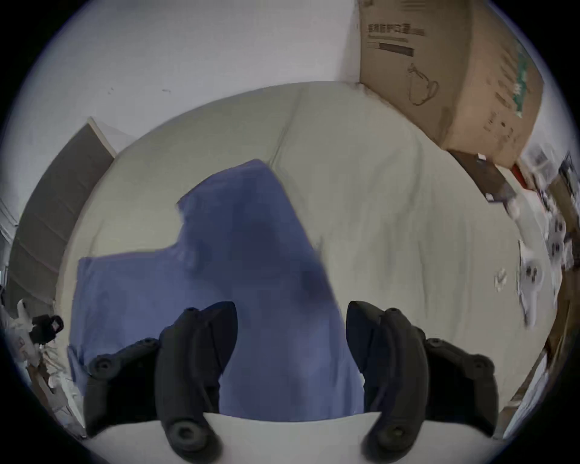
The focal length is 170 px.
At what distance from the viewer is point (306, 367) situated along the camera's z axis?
12.6 cm

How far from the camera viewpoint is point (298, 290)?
6.49 inches

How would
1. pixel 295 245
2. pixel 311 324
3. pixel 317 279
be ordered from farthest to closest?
pixel 295 245, pixel 317 279, pixel 311 324

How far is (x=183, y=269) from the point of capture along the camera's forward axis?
0.19 meters

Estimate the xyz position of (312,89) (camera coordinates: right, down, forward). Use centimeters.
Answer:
(8.5, -53.3, 49.3)

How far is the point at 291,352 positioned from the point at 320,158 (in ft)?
0.89

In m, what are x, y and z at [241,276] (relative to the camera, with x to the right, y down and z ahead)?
(-0.054, 0.049, 0.180)

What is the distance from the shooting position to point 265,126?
35.1 cm

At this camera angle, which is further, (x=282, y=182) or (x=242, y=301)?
(x=282, y=182)

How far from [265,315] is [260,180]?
187mm

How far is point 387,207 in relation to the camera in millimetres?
203

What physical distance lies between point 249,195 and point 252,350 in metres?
0.20

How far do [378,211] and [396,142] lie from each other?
205mm

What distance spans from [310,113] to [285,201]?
0.990ft

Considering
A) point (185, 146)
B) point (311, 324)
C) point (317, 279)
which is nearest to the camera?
point (311, 324)

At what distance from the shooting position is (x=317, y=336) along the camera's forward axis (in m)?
0.14

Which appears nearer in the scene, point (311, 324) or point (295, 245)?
point (311, 324)

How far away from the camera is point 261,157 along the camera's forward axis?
0.931 feet

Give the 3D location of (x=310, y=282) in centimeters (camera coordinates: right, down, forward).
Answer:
(2.1, 5.1, 16.8)

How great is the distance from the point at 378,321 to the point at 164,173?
0.47 m

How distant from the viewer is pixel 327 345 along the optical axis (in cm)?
13.5

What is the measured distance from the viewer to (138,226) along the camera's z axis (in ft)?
0.82

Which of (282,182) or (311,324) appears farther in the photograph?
(282,182)
